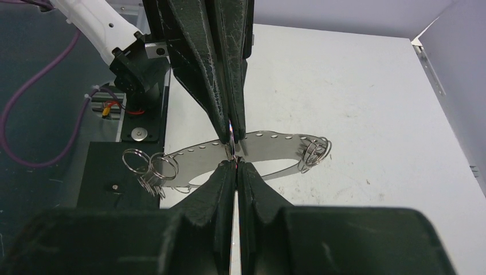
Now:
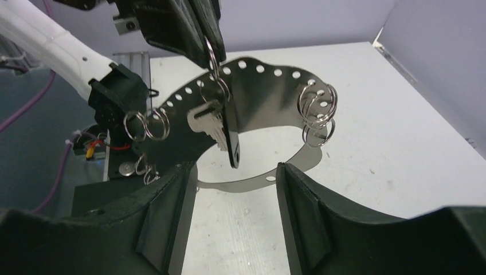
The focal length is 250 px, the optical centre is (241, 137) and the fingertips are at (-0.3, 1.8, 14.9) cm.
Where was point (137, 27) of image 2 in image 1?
[166, 54]
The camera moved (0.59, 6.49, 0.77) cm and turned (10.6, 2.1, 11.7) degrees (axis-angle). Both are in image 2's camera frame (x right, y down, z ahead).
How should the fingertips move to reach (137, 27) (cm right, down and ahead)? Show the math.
In image 1: (166, 54)
Lens distortion: small
Corrected for the turn = (166, 54) rotated by (-10.6, -2.1, -11.7) degrees = (149, 119)
Parallax in y = 119 - 27 = 92 px
Pixels from centre = 119 - 137 = -18 px
Depth = (focal length * move down - pixels from centre * move ahead) / parallax = (250 * 6.49 - (-18) * 0.77) / 92 = (1622.5 - (-13.86)) / 92 = 1636.36 / 92 = 17.8 cm
Right of the camera ≈ -7.5 cm
Down from the camera ≈ -7.9 cm
From the fingertips = (right, down, depth) - fingertips = (-7.5, -7.9, 17.8) - (-0.3, 1.8, 14.9) = (-7.2, -9.7, 2.9) cm
Would the fingertips close on that exact spot? no
